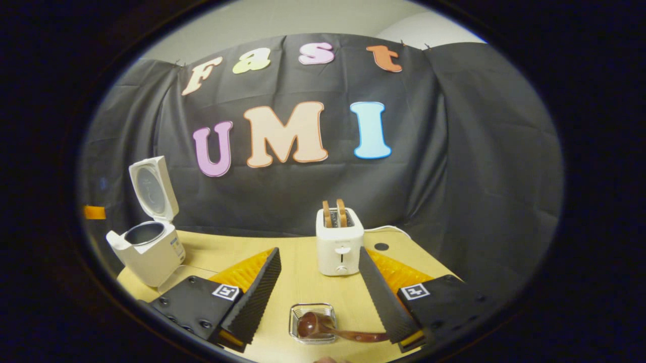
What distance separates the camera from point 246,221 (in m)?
0.771

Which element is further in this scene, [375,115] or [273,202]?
[273,202]

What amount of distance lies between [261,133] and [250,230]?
22.43 inches

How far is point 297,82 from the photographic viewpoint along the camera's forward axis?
62.3cm

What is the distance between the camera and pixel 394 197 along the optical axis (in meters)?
0.697

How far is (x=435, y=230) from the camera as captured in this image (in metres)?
0.718

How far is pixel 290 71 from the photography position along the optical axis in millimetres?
608

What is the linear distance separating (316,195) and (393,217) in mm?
392

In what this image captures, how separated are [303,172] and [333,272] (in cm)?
48.7

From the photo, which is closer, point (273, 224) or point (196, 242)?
point (196, 242)

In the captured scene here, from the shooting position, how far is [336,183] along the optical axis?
0.731 m

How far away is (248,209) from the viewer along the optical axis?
758 mm

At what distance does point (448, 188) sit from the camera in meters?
0.669

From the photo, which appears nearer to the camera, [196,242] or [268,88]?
[196,242]

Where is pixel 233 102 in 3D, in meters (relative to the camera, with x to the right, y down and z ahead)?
(-0.457, -0.480, 0.619)

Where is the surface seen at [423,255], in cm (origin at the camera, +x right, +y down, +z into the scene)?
(35.1, 27.8, 44.3)

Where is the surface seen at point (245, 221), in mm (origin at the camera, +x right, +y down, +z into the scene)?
(-418, 216, 771)

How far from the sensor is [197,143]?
2.218 feet

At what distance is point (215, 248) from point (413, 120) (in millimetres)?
1098

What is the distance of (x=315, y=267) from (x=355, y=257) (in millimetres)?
153

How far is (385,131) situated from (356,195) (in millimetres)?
361
